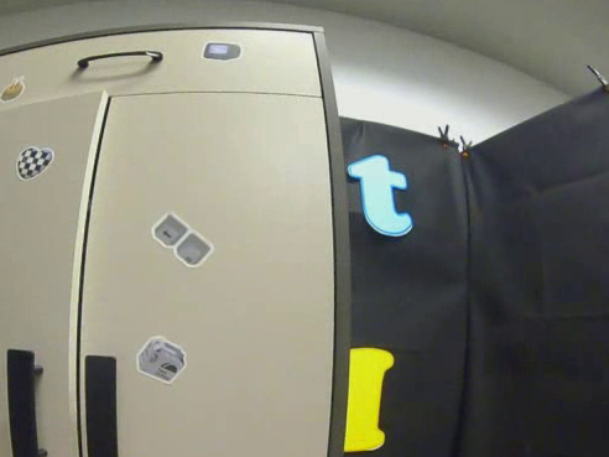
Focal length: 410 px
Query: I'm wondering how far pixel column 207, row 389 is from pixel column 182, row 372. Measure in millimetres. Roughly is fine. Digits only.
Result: 29
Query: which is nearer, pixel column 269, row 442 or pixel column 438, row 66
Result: pixel column 269, row 442
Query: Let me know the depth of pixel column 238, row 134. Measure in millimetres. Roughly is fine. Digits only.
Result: 412
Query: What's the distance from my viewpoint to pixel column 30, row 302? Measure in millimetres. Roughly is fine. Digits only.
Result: 294
